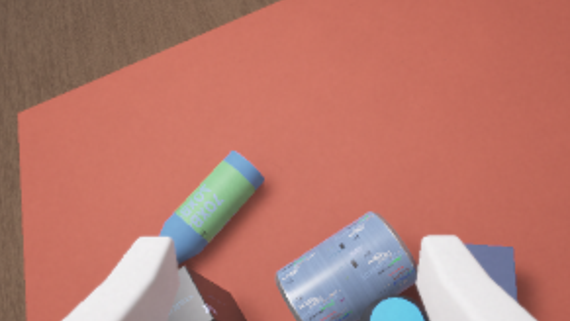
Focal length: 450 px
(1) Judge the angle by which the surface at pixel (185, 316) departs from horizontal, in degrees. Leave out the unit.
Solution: 0
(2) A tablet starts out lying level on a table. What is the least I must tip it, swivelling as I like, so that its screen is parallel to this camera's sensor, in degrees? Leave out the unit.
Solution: 30
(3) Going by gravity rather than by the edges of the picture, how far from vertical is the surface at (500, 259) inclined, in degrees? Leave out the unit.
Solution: 90
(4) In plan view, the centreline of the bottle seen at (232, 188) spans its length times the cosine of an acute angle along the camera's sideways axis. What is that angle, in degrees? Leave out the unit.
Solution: 48
